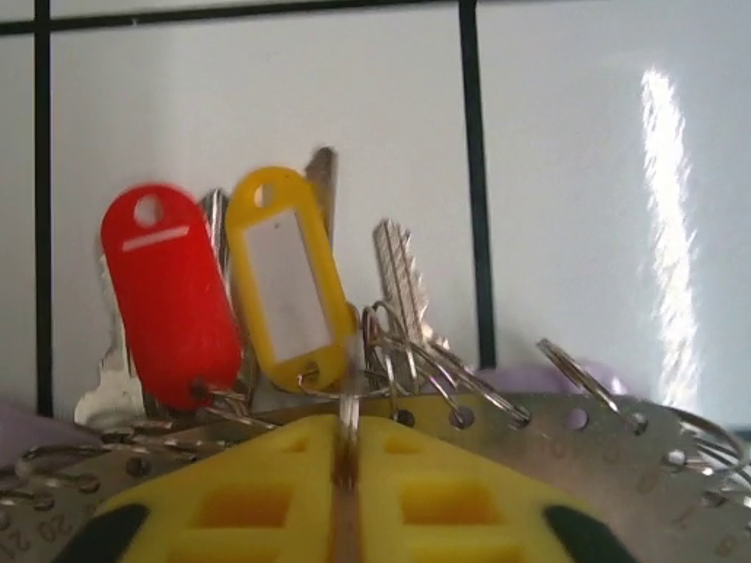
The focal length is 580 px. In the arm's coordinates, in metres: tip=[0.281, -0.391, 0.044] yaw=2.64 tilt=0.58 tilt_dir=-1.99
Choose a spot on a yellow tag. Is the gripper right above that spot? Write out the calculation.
Yellow tag: pixel (290, 266)
Where the gripper would land: (354, 406)
Error right in the picture: about -0.015 m
Error up in the picture: about 0.031 m
Picture right, in the arm's axes = (cos(yaw), sin(yaw)) = (cos(2.64), sin(2.64)) = (-0.877, 0.481)
Picture up, in the arm's axes = (-sin(yaw), cos(yaw)) = (-0.481, -0.877)
Move = error right * picture right + error up * picture up = -0.015 * (-0.877, 0.481) + 0.031 * (-0.481, -0.877) = (-0.002, -0.034) m
Target = tip + move = (0.281, -0.391) + (-0.002, -0.034) = (0.279, -0.425) m
Length of the move = sqrt((-0.002)^2 + (-0.034)^2) = 0.034 m
Lined up (within 0.02 m)? 0.034 >= 0.02, so no
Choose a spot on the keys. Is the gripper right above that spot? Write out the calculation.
Keys: pixel (169, 296)
Where the gripper would land: (354, 406)
Error right in the picture: about -0.039 m
Error up in the picture: about 0.024 m
Picture right, in the arm's axes = (cos(yaw), sin(yaw)) = (cos(2.64), sin(2.64)) = (-0.877, 0.481)
Picture up, in the arm's axes = (-sin(yaw), cos(yaw)) = (-0.481, -0.877)
Move = error right * picture right + error up * picture up = -0.039 * (-0.877, 0.481) + 0.024 * (-0.481, -0.877) = (0.023, -0.040) m
Target = tip + move = (0.281, -0.391) + (0.023, -0.040) = (0.304, -0.431) m
Length of the move = sqrt(0.023^2 + (-0.040)^2) = 0.046 m
Lined up (within 0.02 m)? 0.046 >= 0.02, so no
